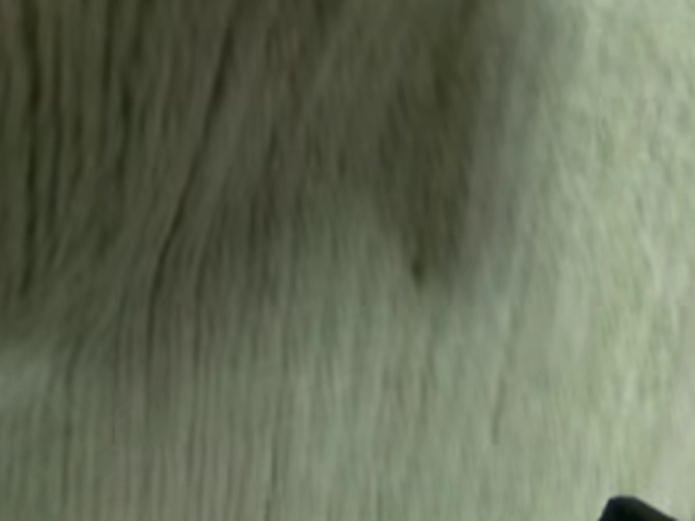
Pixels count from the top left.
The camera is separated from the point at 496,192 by 14 cm.
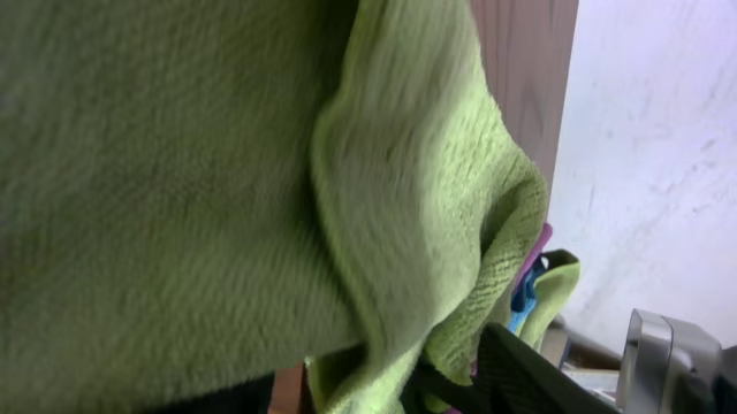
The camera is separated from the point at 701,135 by 36 cm.
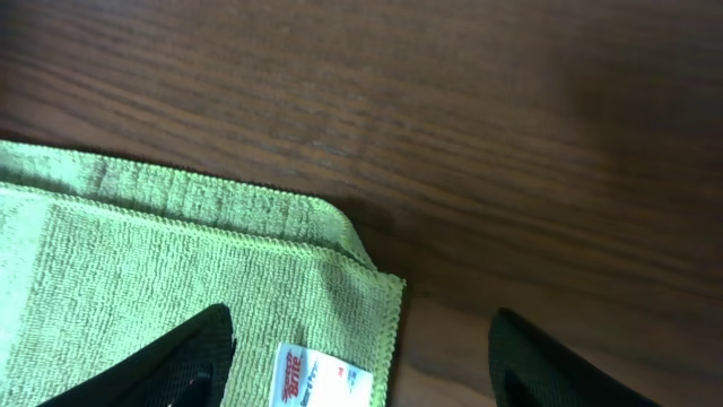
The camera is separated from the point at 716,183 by 13 cm.
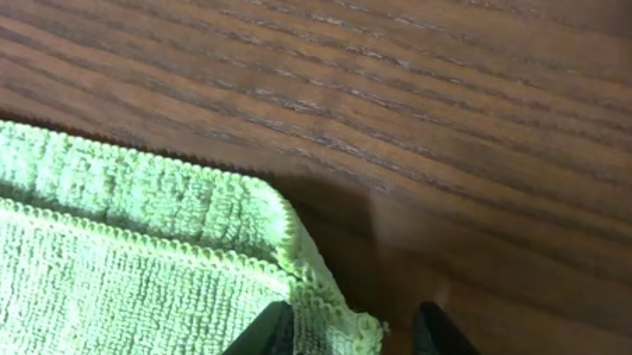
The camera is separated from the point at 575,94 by 10 cm.
